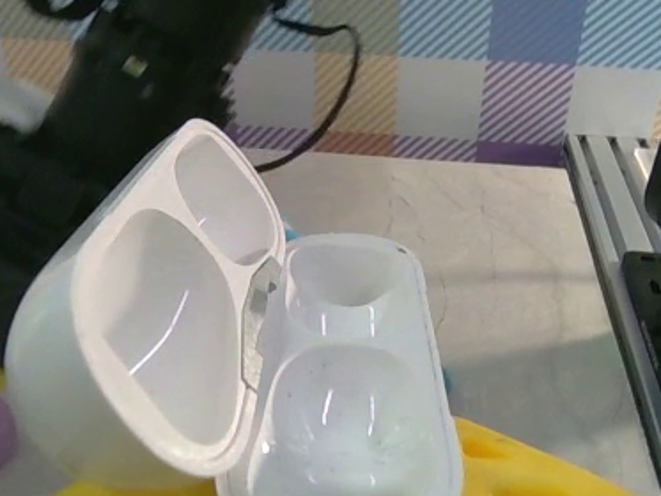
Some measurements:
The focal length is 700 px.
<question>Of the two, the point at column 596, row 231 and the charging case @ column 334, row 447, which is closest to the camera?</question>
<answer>charging case @ column 334, row 447</answer>
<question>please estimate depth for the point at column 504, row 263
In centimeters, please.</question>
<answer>53.8</answer>
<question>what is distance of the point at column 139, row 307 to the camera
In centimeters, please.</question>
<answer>6.2</answer>
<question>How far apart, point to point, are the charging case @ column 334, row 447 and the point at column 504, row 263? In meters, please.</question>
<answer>0.492</answer>
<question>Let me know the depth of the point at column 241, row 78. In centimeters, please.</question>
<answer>73.5</answer>
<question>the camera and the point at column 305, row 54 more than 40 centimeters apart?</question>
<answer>yes</answer>
